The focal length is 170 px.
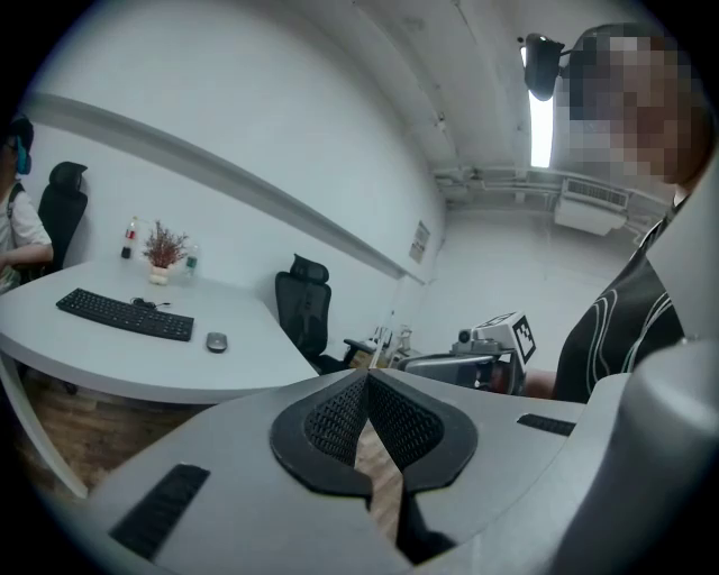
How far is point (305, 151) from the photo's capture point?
966 millimetres

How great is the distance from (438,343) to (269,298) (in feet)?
7.958

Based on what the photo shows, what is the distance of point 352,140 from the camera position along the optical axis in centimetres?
117.4

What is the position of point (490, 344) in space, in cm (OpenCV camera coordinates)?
(15.6, 7.2, 17.3)

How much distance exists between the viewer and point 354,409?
0.088 metres

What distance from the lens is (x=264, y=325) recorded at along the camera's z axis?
2.169 ft

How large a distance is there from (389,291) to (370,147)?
171.0cm

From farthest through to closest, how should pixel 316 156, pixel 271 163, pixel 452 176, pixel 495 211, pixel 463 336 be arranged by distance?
1. pixel 495 211
2. pixel 452 176
3. pixel 316 156
4. pixel 271 163
5. pixel 463 336

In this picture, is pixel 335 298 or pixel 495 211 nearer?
pixel 335 298

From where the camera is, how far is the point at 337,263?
160.6 cm

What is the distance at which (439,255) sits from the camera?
9.162ft

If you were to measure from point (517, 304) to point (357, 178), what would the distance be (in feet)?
8.415

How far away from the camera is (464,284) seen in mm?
2430

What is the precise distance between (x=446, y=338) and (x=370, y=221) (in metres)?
2.068

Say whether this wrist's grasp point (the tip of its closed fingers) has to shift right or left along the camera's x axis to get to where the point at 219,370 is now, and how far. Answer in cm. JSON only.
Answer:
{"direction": "left", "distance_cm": 35.2}

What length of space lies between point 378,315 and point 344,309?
0.620m

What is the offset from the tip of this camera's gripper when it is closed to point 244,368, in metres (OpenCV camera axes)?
(-0.315, 0.162, 0.250)

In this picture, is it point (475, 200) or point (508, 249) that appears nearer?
point (508, 249)

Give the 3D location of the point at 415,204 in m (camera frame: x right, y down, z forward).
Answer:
(0.668, -1.048, 2.011)

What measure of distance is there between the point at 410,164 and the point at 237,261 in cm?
207.8

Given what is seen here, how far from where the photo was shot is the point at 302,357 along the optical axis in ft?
1.781

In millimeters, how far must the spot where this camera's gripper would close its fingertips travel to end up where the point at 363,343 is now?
2072

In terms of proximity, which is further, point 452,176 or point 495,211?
point 495,211

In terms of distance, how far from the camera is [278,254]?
1198 mm

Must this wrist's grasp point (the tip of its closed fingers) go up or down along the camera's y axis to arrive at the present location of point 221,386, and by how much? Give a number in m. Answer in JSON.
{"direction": "down", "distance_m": 0.163}

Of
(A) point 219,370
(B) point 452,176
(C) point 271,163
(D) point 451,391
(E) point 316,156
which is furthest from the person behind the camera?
(B) point 452,176

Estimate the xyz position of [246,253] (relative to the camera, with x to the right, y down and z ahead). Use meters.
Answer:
(-0.811, -0.229, 1.034)
